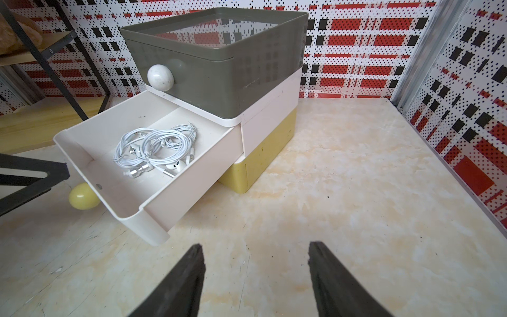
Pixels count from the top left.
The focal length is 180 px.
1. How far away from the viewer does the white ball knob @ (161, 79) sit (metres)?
0.212 m.
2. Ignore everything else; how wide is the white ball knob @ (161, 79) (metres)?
0.028 m.
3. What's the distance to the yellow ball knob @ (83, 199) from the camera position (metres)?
0.194 m.
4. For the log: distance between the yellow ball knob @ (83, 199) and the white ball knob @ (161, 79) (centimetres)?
15.1 cm.
